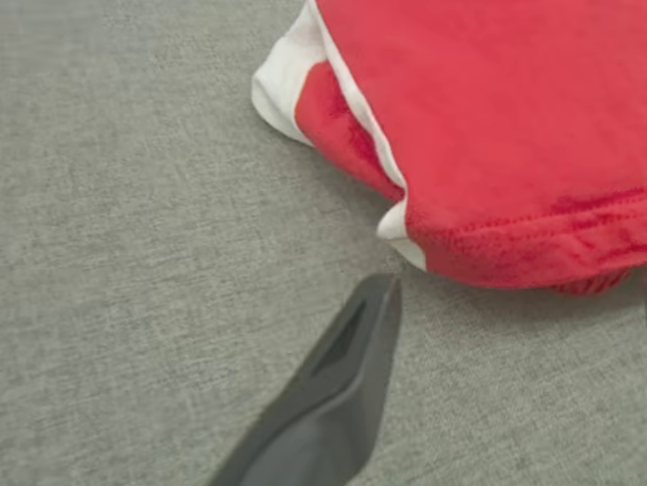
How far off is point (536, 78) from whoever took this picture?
It's about 16.8cm away.

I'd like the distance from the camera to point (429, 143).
15.5cm or so.

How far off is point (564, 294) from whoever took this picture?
The camera is 17.5cm from point (564, 294).

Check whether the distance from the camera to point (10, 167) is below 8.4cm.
nope

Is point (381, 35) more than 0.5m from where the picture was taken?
nope

